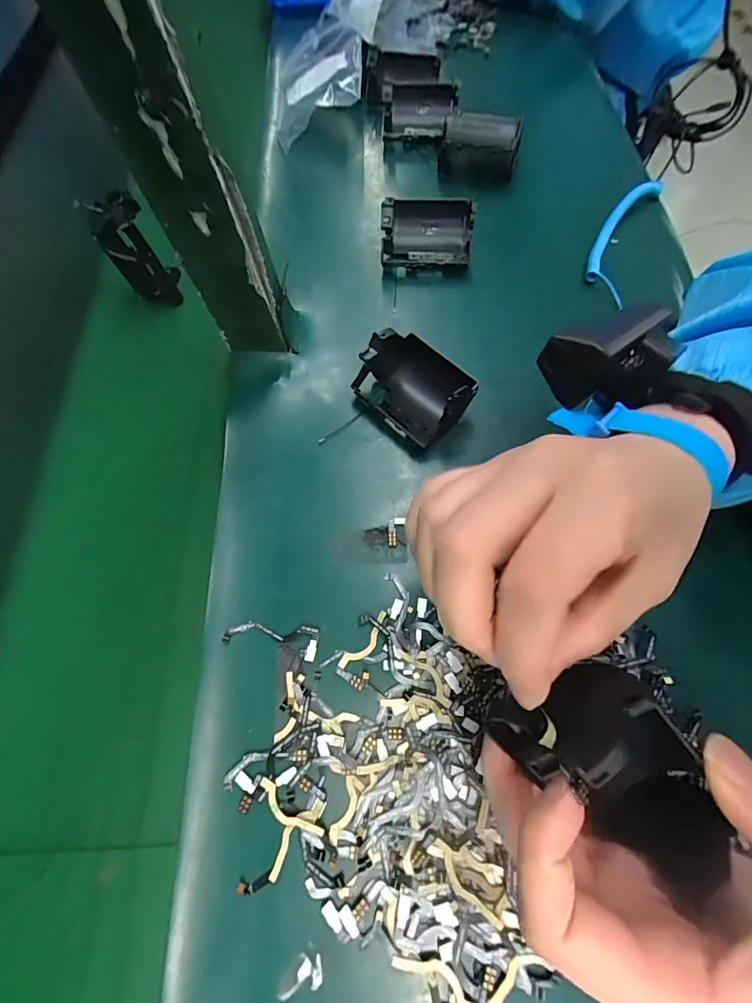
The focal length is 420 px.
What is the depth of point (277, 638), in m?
0.234
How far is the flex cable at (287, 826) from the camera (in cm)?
19.9
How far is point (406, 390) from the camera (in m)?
0.260
